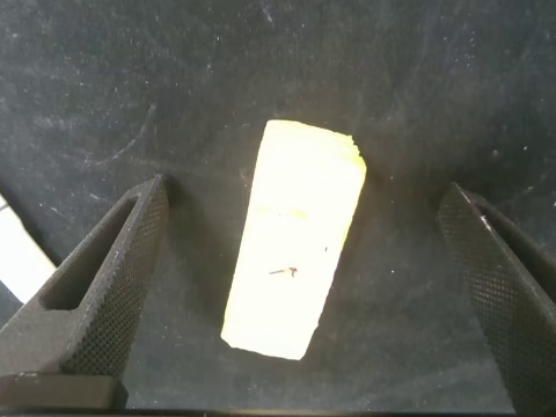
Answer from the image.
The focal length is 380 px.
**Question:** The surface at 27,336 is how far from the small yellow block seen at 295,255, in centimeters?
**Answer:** Approx. 5.9 cm

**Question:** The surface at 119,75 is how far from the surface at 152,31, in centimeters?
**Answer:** Approx. 1.6 cm

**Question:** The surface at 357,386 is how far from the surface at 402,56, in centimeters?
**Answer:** Approx. 13.4 cm

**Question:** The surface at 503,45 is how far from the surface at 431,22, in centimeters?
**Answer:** Approx. 2.1 cm

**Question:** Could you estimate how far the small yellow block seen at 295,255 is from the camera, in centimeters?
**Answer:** Approx. 9.6 cm

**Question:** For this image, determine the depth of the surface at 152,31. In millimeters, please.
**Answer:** Approx. 105 mm

